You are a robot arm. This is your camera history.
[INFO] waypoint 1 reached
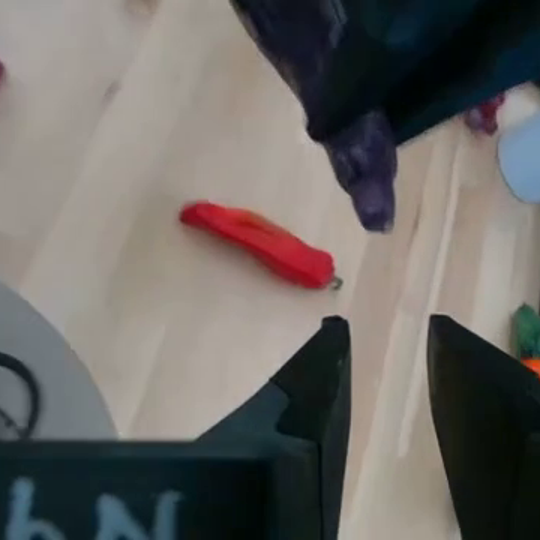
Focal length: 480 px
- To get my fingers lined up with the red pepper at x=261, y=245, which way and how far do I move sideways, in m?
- Looks like 0.060 m to the left.
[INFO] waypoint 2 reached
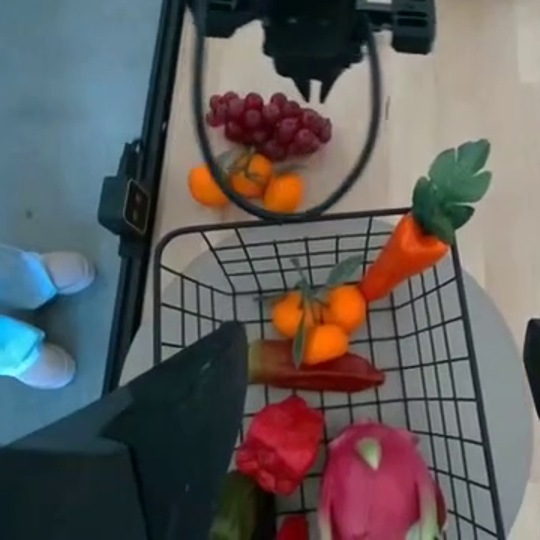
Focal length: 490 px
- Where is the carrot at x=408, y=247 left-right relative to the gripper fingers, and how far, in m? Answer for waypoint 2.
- It's 0.046 m to the right.
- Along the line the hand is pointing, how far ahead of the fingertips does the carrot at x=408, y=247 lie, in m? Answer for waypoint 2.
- Looks like 0.235 m.
